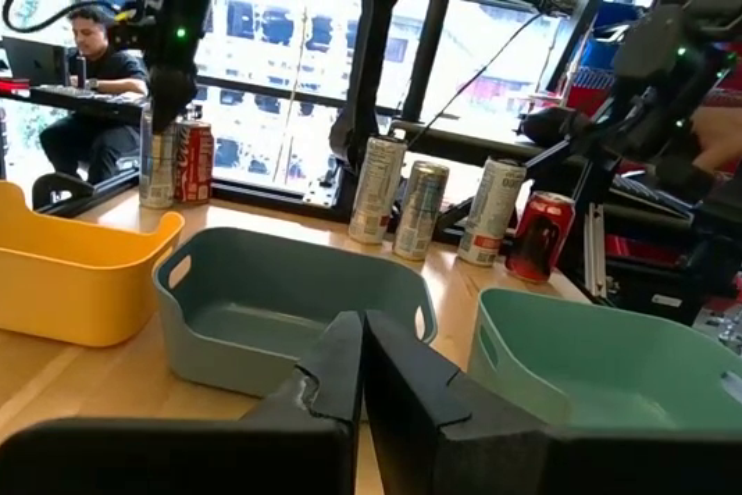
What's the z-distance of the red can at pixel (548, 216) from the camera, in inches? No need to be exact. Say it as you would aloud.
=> Twenty-five inches.
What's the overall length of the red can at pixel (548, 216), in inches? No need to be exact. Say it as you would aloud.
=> Five inches.
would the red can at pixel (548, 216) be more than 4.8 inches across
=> Nope.
